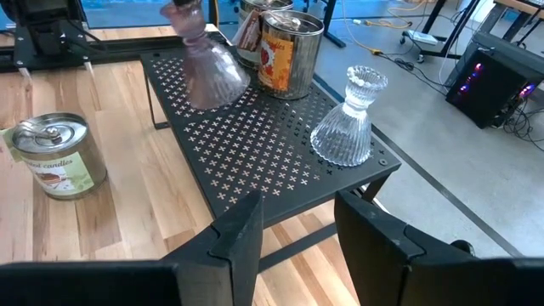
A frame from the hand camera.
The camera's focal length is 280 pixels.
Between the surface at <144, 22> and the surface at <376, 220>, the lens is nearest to the surface at <376, 220>.
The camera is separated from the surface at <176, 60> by 394 millimetres.
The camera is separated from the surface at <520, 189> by 1778 millimetres.
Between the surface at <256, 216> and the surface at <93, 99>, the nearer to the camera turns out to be the surface at <256, 216>.
